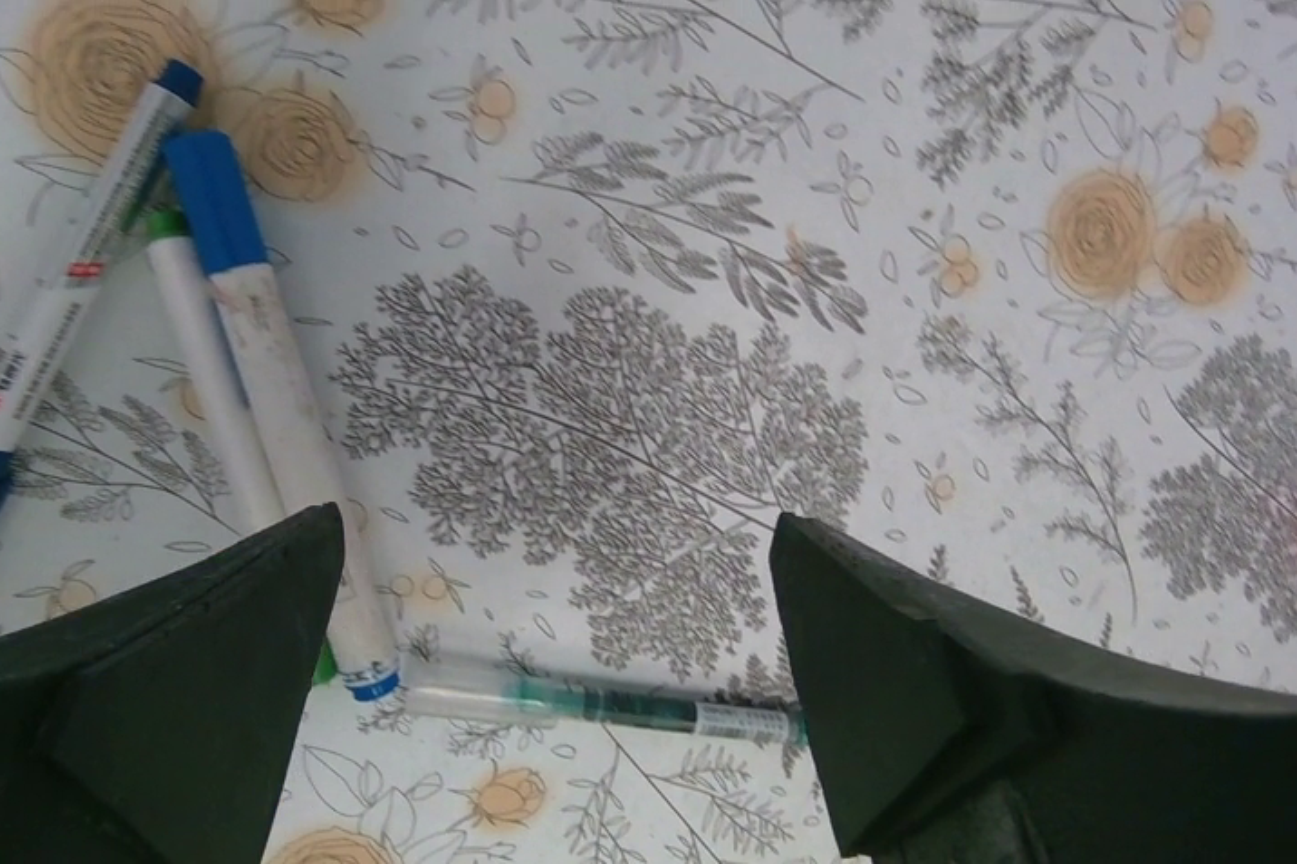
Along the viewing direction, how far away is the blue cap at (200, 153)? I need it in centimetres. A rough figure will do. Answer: 18
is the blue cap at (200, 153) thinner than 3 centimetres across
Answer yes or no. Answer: yes
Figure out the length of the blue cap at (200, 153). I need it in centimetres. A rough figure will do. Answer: 3
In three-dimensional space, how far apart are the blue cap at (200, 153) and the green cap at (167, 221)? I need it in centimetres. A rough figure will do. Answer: 2
